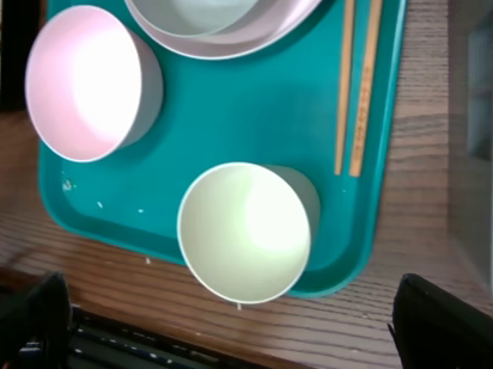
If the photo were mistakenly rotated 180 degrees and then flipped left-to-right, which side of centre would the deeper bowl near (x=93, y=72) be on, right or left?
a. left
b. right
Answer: a
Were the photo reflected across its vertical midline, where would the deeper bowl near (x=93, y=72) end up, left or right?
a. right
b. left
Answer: a
